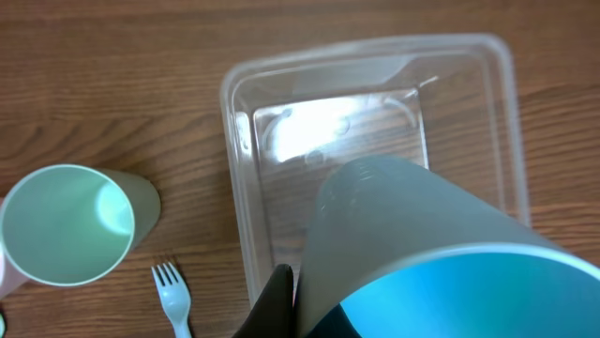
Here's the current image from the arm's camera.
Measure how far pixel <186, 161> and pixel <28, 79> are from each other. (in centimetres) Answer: 14.8
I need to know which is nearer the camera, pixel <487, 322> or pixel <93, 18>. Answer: pixel <487, 322>
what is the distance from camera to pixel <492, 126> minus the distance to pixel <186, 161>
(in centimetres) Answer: -6.4
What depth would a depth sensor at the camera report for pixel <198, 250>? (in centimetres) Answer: 27.7
